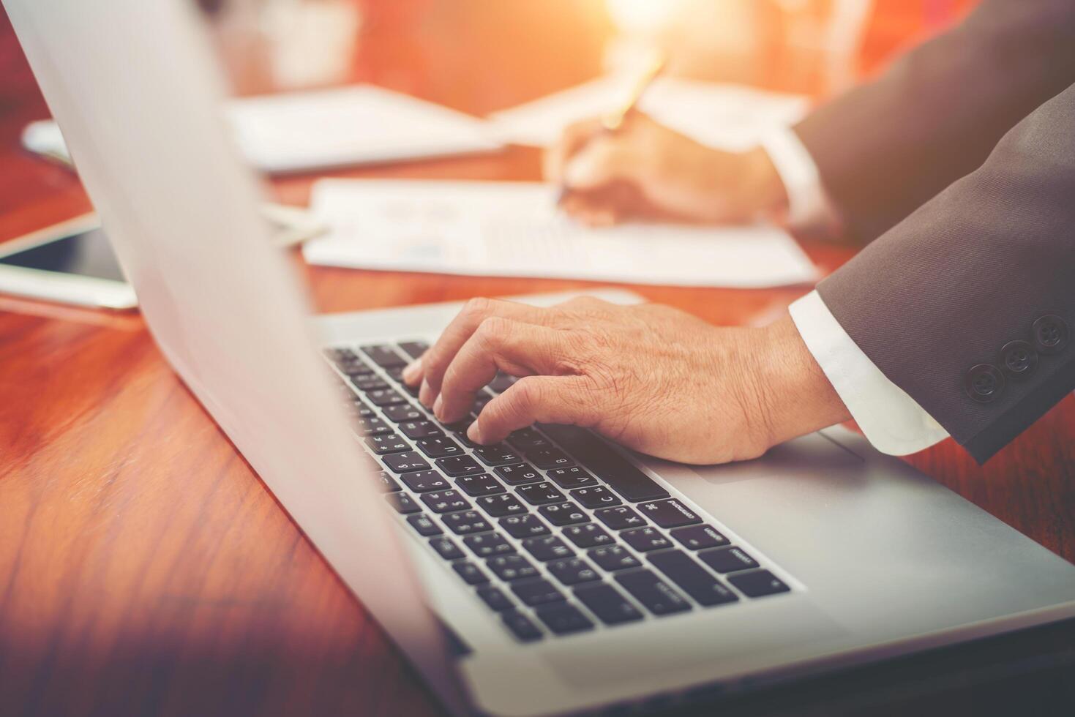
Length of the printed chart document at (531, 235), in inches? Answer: 12 in
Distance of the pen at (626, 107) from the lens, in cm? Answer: 80 cm
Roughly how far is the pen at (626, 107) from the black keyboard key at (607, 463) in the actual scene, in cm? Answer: 35 cm
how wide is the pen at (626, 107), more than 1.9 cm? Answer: no
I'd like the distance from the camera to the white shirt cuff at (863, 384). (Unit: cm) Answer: 53 cm
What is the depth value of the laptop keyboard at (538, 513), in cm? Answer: 46 cm
